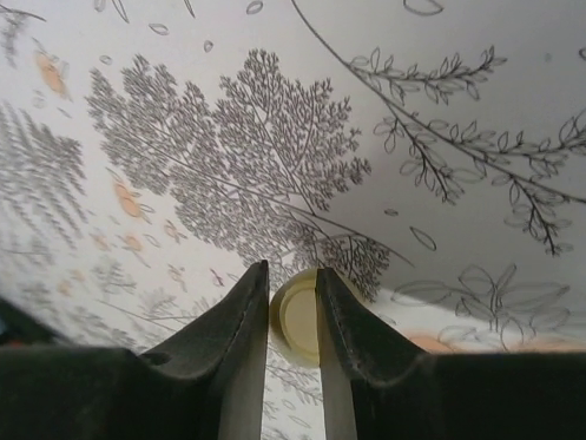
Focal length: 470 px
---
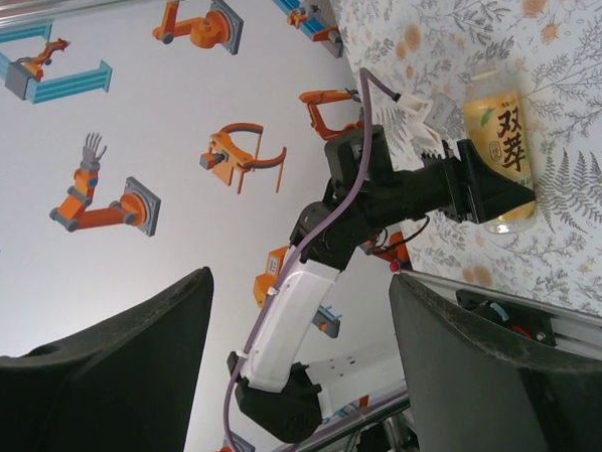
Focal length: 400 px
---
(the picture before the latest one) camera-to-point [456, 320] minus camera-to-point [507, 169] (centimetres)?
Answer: Roughly 3.2 centimetres
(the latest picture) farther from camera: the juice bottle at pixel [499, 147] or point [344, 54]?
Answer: Point [344, 54]
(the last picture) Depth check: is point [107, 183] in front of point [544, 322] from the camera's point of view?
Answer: No
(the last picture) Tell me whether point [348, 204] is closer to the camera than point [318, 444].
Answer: Yes
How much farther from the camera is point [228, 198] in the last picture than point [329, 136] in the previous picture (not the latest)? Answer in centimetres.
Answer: 72.0 centimetres
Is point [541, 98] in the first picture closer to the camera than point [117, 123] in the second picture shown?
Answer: Yes
